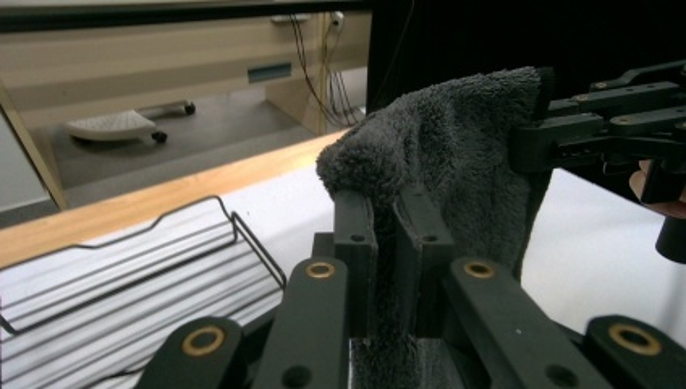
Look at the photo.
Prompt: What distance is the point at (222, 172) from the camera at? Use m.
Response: It's 0.526 m away.

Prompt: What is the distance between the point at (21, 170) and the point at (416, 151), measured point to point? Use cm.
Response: Somewhere around 148.2 cm.

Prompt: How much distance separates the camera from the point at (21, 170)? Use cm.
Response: Roughly 114.1 cm from the viewpoint.

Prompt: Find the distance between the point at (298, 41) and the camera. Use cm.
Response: Looks like 157.3 cm.

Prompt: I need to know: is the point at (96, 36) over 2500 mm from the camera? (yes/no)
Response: no

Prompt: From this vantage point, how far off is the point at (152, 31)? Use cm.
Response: About 120.8 cm from the camera.

